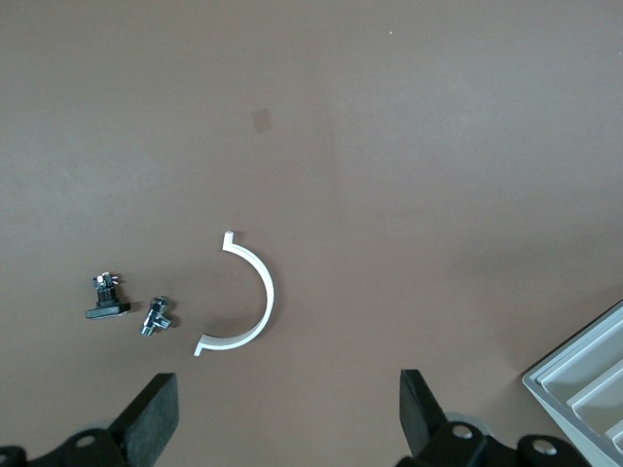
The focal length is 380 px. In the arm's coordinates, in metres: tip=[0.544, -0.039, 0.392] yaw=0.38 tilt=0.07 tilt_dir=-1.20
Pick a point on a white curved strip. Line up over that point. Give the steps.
White curved strip: at (208, 342)
Going straight down, the gripper lands at: (307, 238)
Offset right in the image ≈ -0.151 m
Offset up in the image ≈ -0.153 m
Image right, in the arm's axes = (cos(yaw), sin(yaw)) = (cos(0.38), sin(0.38)) = (0.929, 0.371)
Image up, in the arm's axes = (-sin(yaw), cos(yaw)) = (-0.371, 0.929)
Move = offset right · image right + offset up · image up = -0.151 · (0.929, 0.371) + (-0.153) · (-0.371, 0.929) = (-0.084, -0.198) m
Goal = tip + move = (0.544, -0.039) + (-0.084, -0.198) = (0.460, -0.237) m
Length of the move = √((-0.084)² + (-0.198)²) = 0.215 m
Lined up already (within 0.02 m)? 0.215 ≥ 0.02, so no
